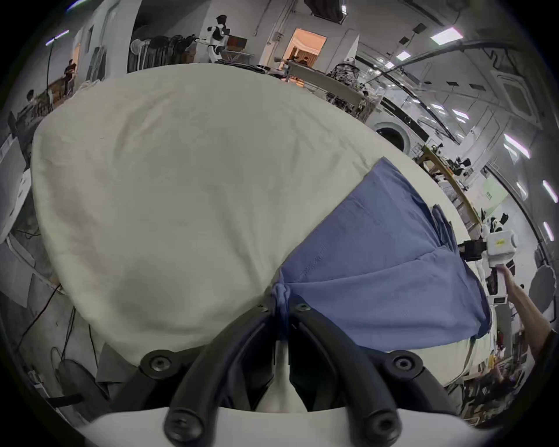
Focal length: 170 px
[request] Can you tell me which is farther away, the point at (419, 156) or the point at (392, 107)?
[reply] the point at (419, 156)
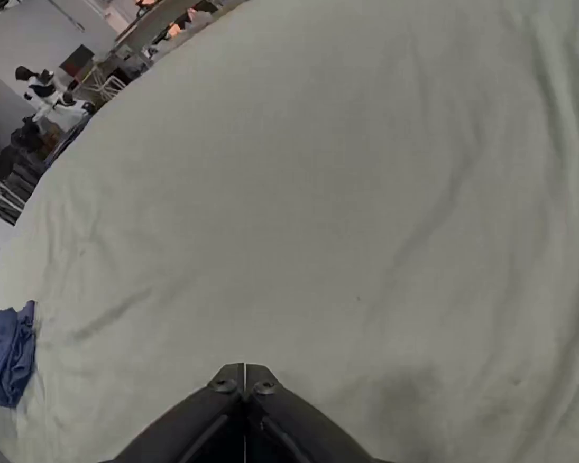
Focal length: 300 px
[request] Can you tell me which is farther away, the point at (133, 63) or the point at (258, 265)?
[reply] the point at (133, 63)
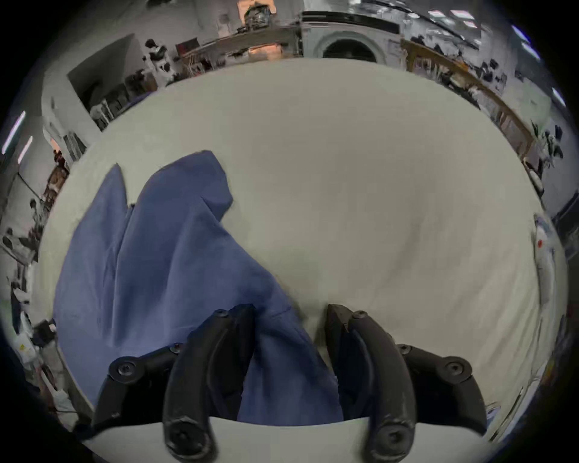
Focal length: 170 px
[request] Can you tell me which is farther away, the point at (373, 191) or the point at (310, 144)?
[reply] the point at (310, 144)
